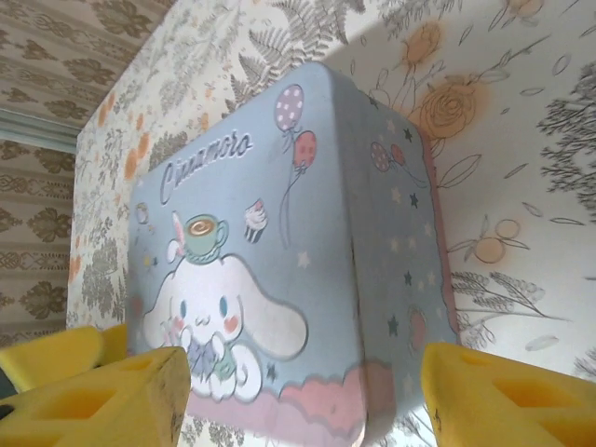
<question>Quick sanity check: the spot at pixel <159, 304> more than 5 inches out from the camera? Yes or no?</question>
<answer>Yes</answer>
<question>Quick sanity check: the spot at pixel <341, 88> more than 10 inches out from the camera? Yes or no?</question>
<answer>No</answer>
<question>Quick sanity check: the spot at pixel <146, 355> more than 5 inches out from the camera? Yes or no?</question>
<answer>No</answer>
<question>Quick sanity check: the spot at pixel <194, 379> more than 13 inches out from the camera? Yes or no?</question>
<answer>No</answer>
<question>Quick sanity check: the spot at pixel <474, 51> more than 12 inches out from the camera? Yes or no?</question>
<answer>No</answer>
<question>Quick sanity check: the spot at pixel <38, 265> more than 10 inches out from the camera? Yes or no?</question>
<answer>Yes</answer>
